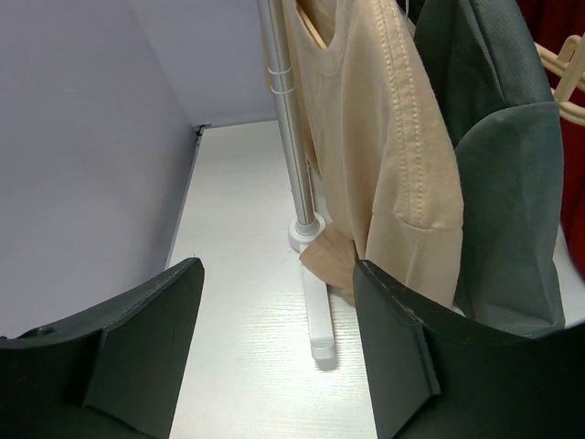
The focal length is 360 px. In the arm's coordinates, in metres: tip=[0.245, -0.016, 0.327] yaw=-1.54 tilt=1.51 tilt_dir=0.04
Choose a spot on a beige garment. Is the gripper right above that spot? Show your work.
Beige garment: pixel (377, 137)
Spot straight below the gripper: (340, 403)
Error right in the picture: about 0.055 m
Error up in the picture: about 0.094 m
Picture right, in the arm's axes = (cos(yaw), sin(yaw)) = (cos(-1.54), sin(-1.54)) = (0.031, -1.000)
Picture up, in the arm's axes = (-sin(yaw), cos(yaw)) = (1.000, 0.031)
Move = error right * picture right + error up * picture up = 0.055 * (0.031, -1.000) + 0.094 * (1.000, 0.031) = (0.096, -0.052) m
New position = tip + move = (0.245, -0.016) + (0.096, -0.052) = (0.341, -0.068) m
Distance to move = sqrt(0.096^2 + (-0.052)^2) = 0.109 m
Lined up (within 0.02 m)? 0.109 >= 0.02, so no
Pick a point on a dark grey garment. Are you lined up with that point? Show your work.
Dark grey garment: pixel (473, 43)
Spot straight below the gripper: (340, 403)
Error right in the picture: about 0.115 m
Error up in the picture: about 0.132 m
Picture right, in the arm's axes = (cos(yaw), sin(yaw)) = (cos(-1.54), sin(-1.54)) = (0.031, -1.000)
Picture up, in the arm's axes = (-sin(yaw), cos(yaw)) = (1.000, 0.031)
Move = error right * picture right + error up * picture up = 0.115 * (0.031, -1.000) + 0.132 * (1.000, 0.031) = (0.136, -0.111) m
New position = tip + move = (0.245, -0.016) + (0.136, -0.111) = (0.381, -0.127) m
Distance to move = sqrt(0.136^2 + (-0.111)^2) = 0.176 m
Lined up (within 0.02 m)? 0.176 >= 0.02, so no
